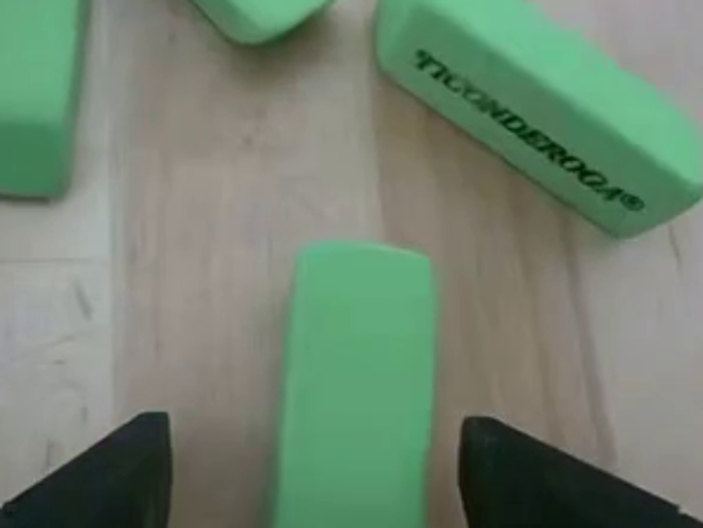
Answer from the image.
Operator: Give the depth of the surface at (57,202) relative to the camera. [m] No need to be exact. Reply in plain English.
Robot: In this image, the depth of the surface at (57,202) is roughly 0.11 meters.
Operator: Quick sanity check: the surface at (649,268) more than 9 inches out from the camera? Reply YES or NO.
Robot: NO
